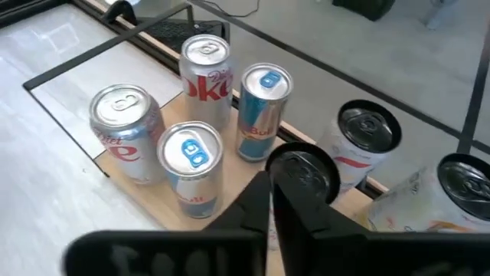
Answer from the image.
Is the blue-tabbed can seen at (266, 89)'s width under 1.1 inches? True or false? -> False
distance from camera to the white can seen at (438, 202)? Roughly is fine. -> 7 inches
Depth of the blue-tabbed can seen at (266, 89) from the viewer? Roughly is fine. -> 10 inches
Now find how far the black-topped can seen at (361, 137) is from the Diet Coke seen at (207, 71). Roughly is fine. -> 7 inches
